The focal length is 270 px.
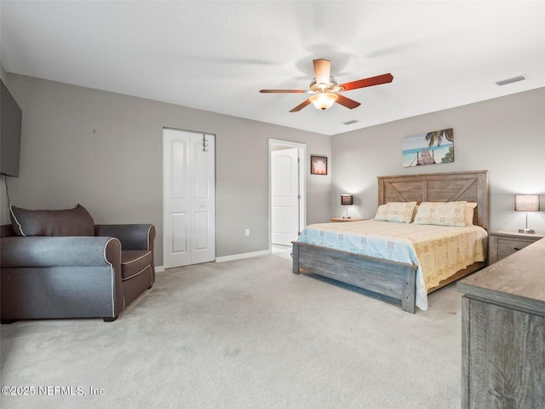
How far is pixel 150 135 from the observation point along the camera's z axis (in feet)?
12.7

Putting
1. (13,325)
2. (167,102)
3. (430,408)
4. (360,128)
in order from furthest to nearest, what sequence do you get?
(360,128) → (167,102) → (13,325) → (430,408)

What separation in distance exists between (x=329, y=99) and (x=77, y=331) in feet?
10.0

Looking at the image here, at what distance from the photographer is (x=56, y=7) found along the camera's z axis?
2006mm

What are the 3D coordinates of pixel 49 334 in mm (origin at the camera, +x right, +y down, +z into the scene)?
(-1704, 994, 2102)

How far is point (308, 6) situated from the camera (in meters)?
2.00

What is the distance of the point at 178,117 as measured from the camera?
4.12 meters

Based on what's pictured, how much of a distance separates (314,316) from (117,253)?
5.87 ft

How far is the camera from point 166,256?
4016 millimetres

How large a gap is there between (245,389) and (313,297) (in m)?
1.47

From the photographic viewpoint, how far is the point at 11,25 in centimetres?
220

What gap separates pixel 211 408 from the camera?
1368 mm

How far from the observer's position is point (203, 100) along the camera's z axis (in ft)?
12.8

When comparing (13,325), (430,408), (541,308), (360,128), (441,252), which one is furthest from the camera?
(360,128)

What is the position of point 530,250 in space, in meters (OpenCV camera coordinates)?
(1.22, 0.22, 1.29)

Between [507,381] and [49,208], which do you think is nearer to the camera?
[507,381]

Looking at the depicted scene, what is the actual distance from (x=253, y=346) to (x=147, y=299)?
4.78 feet

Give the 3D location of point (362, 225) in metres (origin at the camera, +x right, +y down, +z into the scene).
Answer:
(1.28, 0.30, 3.90)

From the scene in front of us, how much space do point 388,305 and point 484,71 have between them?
2747 millimetres

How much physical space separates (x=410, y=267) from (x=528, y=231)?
2.23m

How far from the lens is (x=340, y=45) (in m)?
2.50

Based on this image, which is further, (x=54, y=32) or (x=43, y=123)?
(x=43, y=123)

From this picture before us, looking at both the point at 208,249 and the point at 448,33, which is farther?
the point at 208,249
